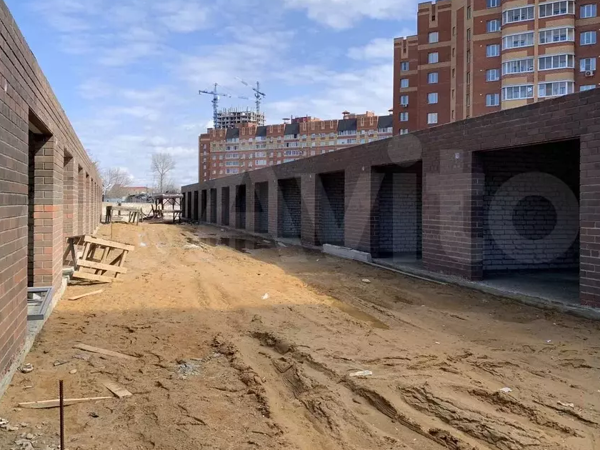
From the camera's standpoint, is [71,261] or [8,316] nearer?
[8,316]

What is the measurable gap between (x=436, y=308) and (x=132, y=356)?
17.1ft

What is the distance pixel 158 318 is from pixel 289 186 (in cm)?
1545

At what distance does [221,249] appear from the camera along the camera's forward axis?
18.4m

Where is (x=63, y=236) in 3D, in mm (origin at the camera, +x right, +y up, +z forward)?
(-4970, -227, 9790)

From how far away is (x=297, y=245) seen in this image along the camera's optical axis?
1944cm

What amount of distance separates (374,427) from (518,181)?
30.3 feet

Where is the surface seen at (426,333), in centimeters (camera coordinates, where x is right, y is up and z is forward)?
(183, -156, 678)

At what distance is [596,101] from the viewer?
7.37 meters

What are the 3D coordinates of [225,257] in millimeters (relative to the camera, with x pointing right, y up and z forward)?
(-2533, -1094, 15847)

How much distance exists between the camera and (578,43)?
38893 mm

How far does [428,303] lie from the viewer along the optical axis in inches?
344

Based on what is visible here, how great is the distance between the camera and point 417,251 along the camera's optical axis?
1563 centimetres

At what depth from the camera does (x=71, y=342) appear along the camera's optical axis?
6222 mm

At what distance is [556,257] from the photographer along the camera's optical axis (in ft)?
39.5

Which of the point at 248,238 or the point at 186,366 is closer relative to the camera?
the point at 186,366

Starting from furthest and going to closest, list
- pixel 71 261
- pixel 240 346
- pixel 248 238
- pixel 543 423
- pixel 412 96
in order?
pixel 412 96, pixel 248 238, pixel 71 261, pixel 240 346, pixel 543 423

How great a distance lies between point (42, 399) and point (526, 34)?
46264 mm

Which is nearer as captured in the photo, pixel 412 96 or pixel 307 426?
pixel 307 426

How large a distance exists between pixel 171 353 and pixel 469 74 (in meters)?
46.1

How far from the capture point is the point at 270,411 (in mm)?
4193

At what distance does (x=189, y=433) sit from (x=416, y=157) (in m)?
9.76

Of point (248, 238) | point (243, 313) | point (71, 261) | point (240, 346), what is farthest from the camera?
point (248, 238)
